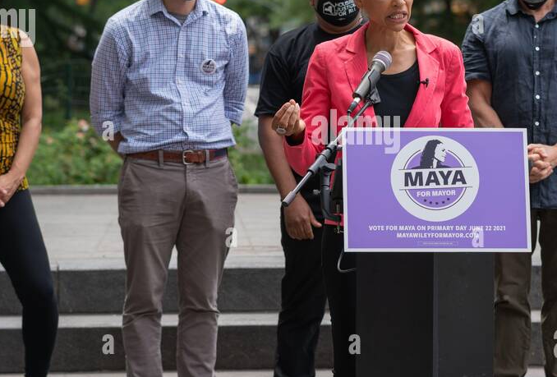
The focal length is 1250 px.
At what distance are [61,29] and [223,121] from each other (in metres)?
21.7

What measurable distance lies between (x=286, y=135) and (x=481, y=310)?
0.98 meters

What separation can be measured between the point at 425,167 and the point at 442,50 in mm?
809

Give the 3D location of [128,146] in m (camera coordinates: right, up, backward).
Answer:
(-0.67, 0.19, -5.66)

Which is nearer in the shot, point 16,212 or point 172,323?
point 16,212

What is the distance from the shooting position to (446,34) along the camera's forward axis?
2270 centimetres

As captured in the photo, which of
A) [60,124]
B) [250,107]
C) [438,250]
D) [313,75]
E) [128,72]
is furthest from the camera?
[250,107]

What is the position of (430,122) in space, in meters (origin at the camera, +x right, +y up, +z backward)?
(0.57, 0.25, -4.65)

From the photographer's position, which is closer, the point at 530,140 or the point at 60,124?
the point at 530,140

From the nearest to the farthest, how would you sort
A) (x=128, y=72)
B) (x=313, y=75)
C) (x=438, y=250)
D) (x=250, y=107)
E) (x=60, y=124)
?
(x=438, y=250) < (x=313, y=75) < (x=128, y=72) < (x=60, y=124) < (x=250, y=107)

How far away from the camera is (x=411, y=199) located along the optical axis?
410 centimetres

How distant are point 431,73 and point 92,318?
2743 millimetres

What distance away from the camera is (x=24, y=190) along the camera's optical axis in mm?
5565

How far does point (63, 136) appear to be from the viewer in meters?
13.9

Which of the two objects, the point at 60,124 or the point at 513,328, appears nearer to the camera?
the point at 513,328

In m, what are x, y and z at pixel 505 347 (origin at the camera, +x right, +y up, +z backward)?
(1.04, -0.73, -5.67)

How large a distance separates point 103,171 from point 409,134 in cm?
957

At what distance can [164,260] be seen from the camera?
5721 millimetres

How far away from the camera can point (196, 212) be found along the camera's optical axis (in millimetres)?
5681

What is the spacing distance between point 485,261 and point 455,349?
1.02 ft

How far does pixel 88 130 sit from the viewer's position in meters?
14.0

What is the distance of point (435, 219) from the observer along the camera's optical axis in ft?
13.4

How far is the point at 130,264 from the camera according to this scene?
568 centimetres
